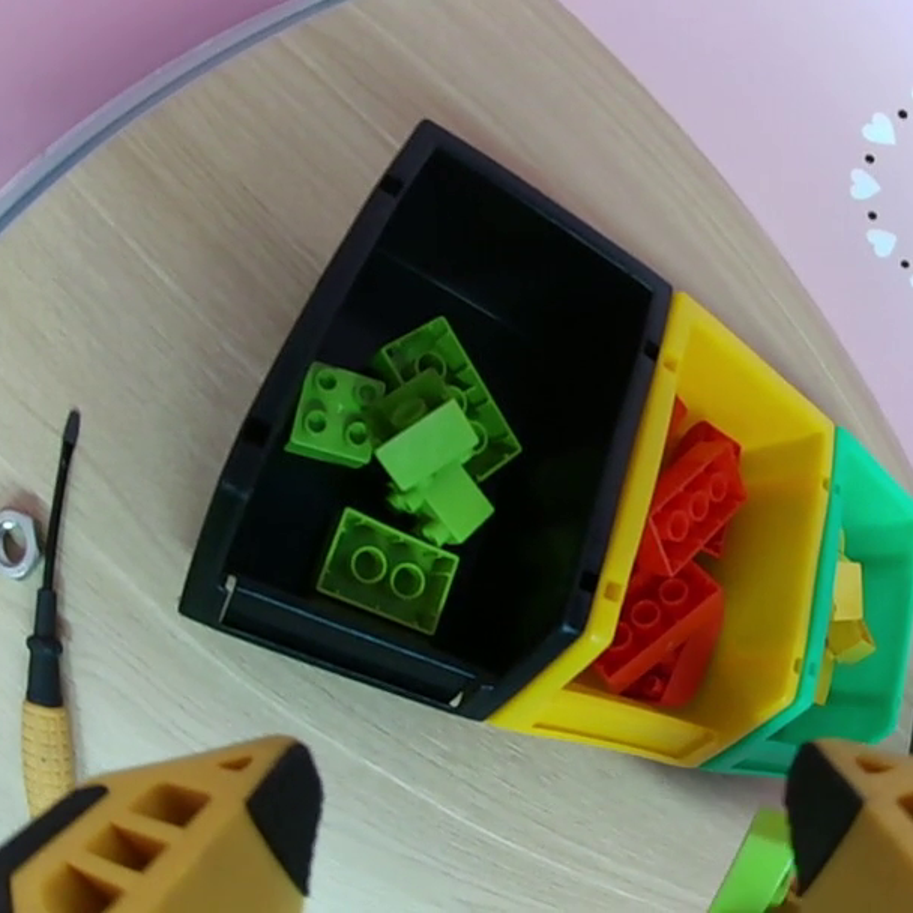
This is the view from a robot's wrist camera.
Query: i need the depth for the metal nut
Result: 6.1 inches
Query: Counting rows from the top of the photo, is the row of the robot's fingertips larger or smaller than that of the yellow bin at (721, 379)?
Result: Larger
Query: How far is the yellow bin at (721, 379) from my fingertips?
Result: 8.7 inches
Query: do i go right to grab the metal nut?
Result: No
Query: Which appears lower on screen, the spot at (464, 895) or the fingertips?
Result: The spot at (464, 895)
